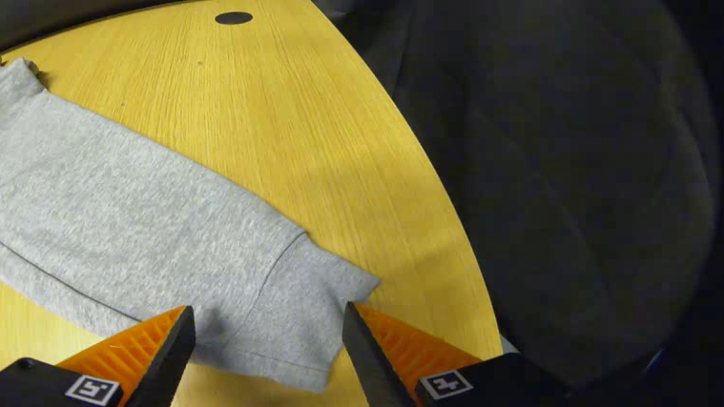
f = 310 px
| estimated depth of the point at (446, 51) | 54.5 centimeters. |
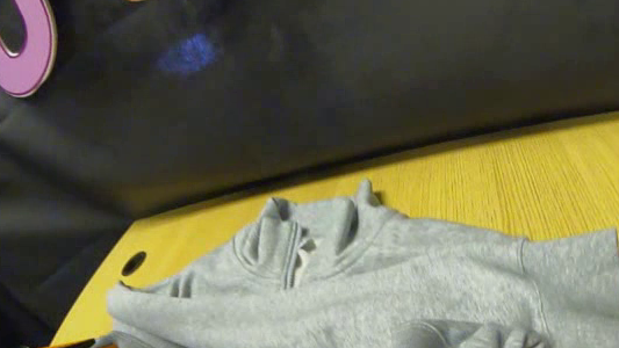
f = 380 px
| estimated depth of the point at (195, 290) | 39.0 centimeters. |
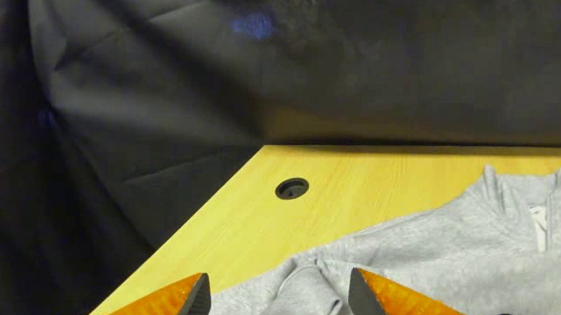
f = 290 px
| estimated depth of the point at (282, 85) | 44.9 centimeters. |
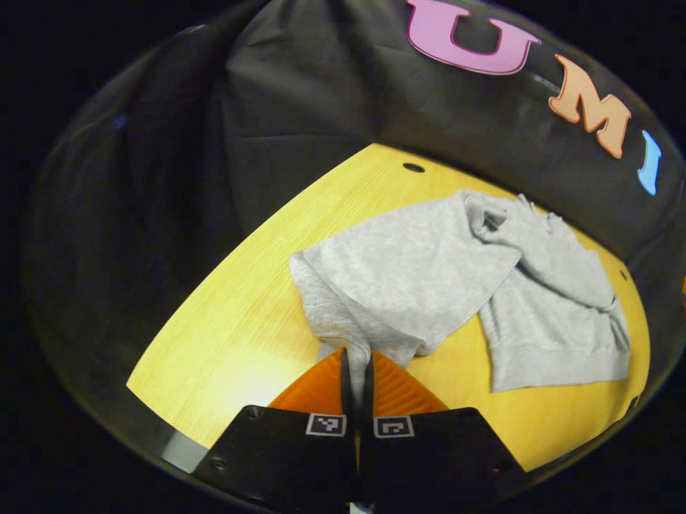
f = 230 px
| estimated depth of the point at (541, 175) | 45.6 centimeters. |
